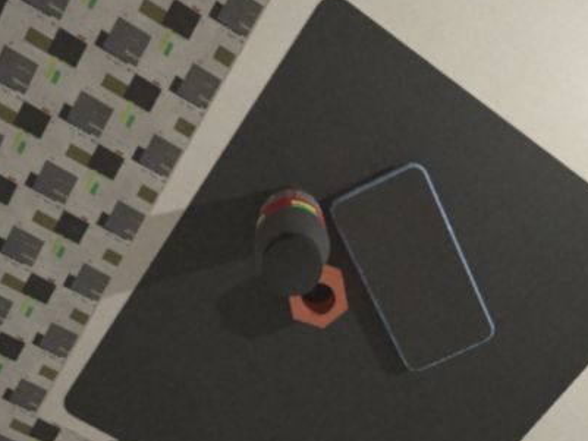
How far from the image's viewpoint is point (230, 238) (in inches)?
13.83

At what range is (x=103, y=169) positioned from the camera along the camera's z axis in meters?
0.968

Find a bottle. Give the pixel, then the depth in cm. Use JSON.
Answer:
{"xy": [291, 241], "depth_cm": 23.8}

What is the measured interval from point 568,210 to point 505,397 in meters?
0.155

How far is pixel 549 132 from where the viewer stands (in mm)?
336

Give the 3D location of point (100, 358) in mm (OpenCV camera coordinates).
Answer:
(-145, 104, 373)

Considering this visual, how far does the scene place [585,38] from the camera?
32.1 centimetres

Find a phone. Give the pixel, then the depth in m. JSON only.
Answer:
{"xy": [412, 267], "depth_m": 0.350}

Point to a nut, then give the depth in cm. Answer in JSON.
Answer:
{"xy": [324, 308], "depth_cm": 35.3}

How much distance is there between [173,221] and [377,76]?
0.172 meters

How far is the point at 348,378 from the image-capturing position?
1.249ft

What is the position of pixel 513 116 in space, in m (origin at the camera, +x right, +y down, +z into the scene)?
(0.150, -0.071, 0.333)

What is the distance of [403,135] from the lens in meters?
0.335

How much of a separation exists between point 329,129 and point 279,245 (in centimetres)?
12.4

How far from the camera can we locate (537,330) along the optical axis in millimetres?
373

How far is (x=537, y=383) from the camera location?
1.260 ft
